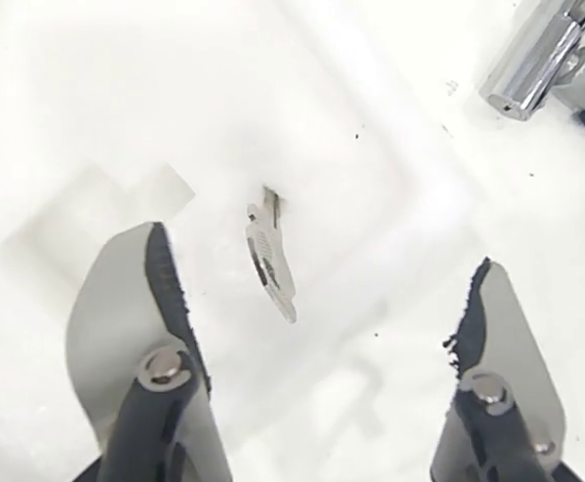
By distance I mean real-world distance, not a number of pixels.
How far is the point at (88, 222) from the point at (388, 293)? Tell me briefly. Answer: roughly 118 mm
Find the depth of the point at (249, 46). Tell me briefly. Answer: Somewhere near 176 mm.
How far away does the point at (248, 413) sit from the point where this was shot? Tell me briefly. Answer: Roughly 204 mm.
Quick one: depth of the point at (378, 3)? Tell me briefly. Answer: Approximately 177 mm.
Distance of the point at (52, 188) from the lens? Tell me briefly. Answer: 181 mm from the camera.
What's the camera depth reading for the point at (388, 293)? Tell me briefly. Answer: Somewhere near 198 mm.
